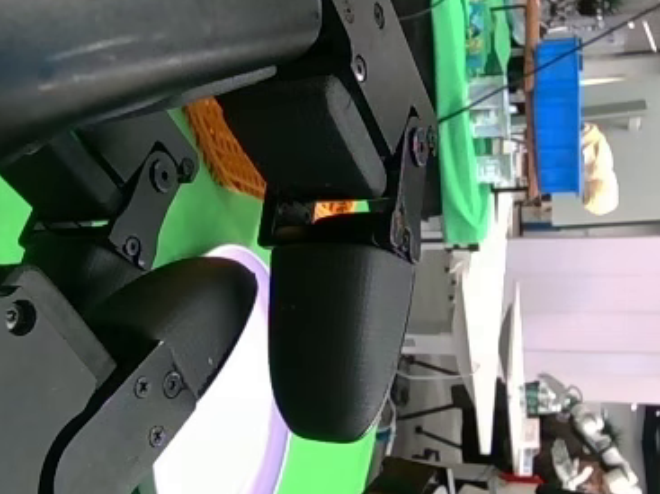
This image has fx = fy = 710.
Now find how far pixel [231, 238] is from pixel [209, 166].
A. 6 cm
B. 9 cm
A. 6 cm
Could you estimate how far pixel [231, 238] is from the camera?
A. 50 cm
B. 132 cm
C. 81 cm
D. 214 cm
A. 50 cm
Tell me if the plate at [227, 491] is nearer to the camera than 30 cm.
A. No
B. Yes
A. No
What depth would a depth sensor at the camera report for pixel [209, 166]?
A. 46 cm
B. 73 cm
A. 46 cm
Say the depth of pixel [567, 2].
A. 583 cm
B. 919 cm
C. 370 cm
A. 583 cm
What depth does the camera see pixel [603, 354] at?
A. 72 cm
B. 462 cm
C. 133 cm
D. 248 cm
B. 462 cm
Checking: how far is pixel [628, 336] from my camera right now?
A. 960 cm
B. 449 cm
C. 2054 cm
B. 449 cm
